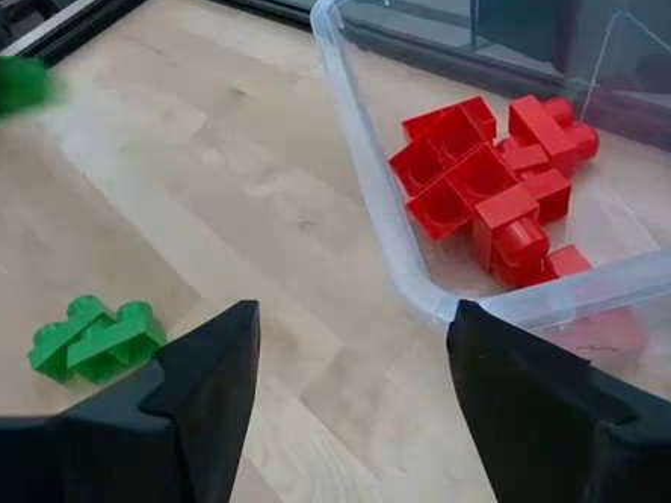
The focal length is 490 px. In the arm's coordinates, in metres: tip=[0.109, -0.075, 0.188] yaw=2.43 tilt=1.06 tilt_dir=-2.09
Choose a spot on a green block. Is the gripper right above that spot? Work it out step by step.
Green block: at (117, 345)
Where the gripper would land: (456, 487)
Gap right in the picture ~ -0.215 m
Gap up in the picture ~ 0.099 m
Picture right, in the arm's axes = (cos(yaw), sin(yaw)) = (cos(2.43), sin(2.43)) = (-0.757, 0.653)
Picture up, in the arm's axes = (-sin(yaw), cos(yaw)) = (-0.653, -0.757)
Move = gap right * picture right + gap up * picture up = -0.215 * (-0.757, 0.653) + 0.099 * (-0.653, -0.757) = (0.098, -0.215) m
Target = tip + move = (0.109, -0.075) + (0.098, -0.215) = (0.207, -0.290) m
Distance to move = sqrt(0.098**2 + (-0.215)**2) = 0.236 m
Lined up (within 0.02 m)? 0.236 >= 0.02, so no
